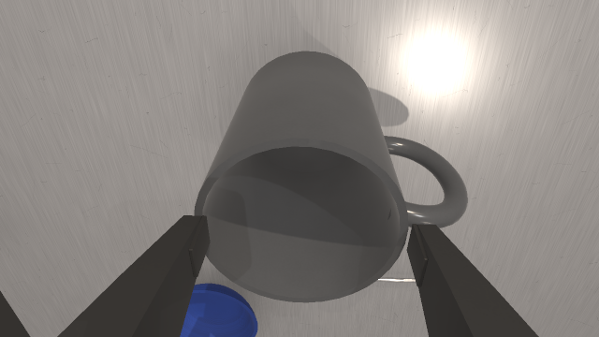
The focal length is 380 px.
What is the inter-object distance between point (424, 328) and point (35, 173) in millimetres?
325

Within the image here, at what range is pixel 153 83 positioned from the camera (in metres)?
0.219

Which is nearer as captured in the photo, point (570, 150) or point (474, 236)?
point (570, 150)

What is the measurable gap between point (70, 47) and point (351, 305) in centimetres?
27.0

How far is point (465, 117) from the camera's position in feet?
0.729

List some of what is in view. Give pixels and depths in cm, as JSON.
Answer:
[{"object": "bowl", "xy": [218, 314], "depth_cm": 32.2}, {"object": "mug", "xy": [312, 194], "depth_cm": 22.1}]

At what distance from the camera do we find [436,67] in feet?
0.680

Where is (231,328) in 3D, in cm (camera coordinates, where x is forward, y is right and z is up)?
(32.3, -5.8, -13.6)

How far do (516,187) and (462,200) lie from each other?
4.39 inches

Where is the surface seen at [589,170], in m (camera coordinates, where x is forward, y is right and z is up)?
(0.238, 0.182, -0.001)

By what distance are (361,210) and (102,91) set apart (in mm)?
165

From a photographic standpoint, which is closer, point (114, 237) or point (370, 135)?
point (370, 135)

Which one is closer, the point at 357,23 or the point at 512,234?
the point at 357,23

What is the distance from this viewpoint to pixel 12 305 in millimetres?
334

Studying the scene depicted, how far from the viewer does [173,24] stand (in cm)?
20.1

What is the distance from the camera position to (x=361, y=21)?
0.196 m

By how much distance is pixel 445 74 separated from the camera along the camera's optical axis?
8.23 inches

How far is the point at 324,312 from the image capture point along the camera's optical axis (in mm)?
321
